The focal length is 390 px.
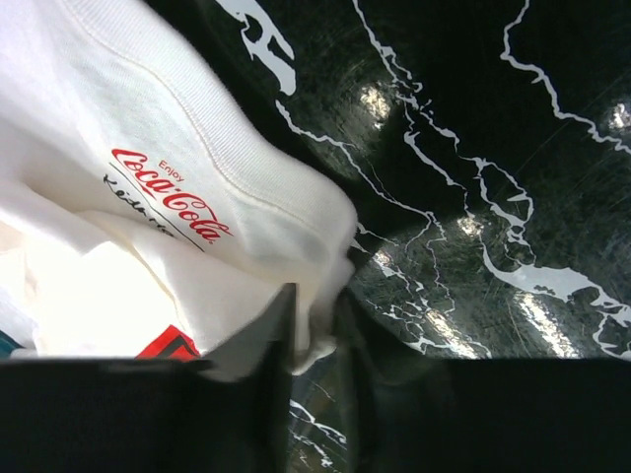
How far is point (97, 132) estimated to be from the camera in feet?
0.525

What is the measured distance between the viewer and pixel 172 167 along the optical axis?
16.1 centimetres

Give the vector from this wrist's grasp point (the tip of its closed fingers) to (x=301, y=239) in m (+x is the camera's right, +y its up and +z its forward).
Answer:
(-0.005, 0.020, 0.005)

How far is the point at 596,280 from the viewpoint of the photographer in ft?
0.396

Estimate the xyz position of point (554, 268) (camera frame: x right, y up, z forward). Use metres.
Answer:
(0.076, -0.009, 0.124)

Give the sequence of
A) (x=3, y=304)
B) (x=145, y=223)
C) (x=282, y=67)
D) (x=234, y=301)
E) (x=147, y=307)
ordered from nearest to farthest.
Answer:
(x=282, y=67) < (x=234, y=301) < (x=145, y=223) < (x=147, y=307) < (x=3, y=304)

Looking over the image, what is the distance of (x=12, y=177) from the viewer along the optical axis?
188 mm

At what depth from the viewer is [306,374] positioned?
0.251 m

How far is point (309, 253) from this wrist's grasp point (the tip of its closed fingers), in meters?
0.017

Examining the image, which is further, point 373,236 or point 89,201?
point 89,201

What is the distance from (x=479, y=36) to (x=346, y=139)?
0.156ft

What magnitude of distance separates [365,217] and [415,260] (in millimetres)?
26

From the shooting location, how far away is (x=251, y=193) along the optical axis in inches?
5.73

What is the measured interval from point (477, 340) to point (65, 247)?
0.608 ft

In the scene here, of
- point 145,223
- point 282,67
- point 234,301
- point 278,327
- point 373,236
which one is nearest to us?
point 278,327

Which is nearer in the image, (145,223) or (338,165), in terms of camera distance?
(338,165)

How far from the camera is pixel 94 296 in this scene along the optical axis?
257 mm

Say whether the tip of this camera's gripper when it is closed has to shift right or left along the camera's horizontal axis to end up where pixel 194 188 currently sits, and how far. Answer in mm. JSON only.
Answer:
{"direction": "left", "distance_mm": 52}

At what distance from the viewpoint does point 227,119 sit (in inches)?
5.16

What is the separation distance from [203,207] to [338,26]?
0.099m

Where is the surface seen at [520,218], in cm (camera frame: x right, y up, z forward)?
(6.2, 0.7, 11.8)

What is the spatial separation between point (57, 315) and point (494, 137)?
13.20 inches

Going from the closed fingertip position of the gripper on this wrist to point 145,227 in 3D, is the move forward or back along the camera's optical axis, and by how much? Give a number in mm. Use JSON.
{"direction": "forward", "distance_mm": 40}

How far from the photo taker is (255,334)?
0.092 m

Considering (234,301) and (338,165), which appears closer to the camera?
(338,165)

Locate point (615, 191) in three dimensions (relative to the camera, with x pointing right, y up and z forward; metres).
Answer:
(0.079, 0.013, 0.102)

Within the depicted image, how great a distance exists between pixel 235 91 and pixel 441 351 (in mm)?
140
